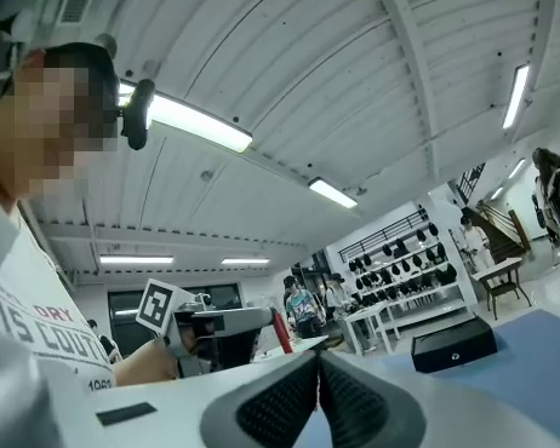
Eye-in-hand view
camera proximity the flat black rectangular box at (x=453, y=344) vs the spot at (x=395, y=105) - the flat black rectangular box at (x=453, y=344)
